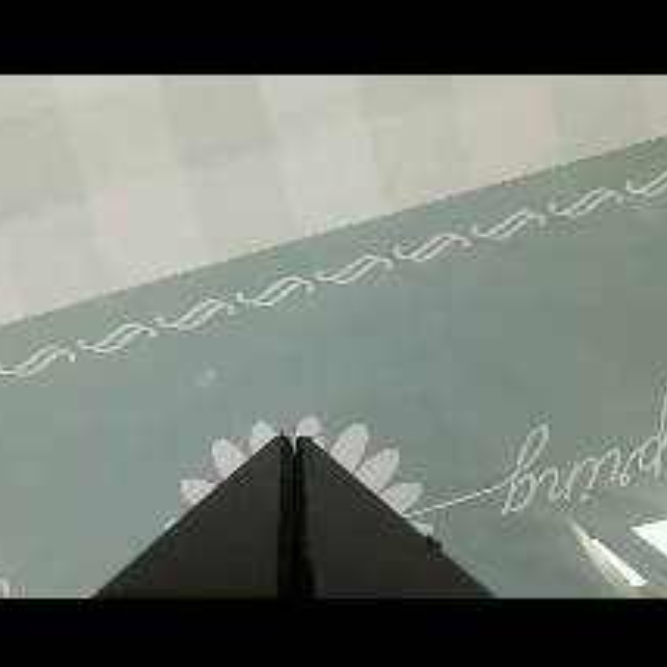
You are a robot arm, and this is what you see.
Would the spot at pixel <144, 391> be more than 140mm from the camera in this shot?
Yes.
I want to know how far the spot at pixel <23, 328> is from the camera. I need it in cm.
30.4
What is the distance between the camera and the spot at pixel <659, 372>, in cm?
34.5
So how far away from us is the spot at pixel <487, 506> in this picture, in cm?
34.3
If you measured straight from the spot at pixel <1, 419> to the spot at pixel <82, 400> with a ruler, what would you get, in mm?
35
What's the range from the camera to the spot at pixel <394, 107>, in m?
0.310
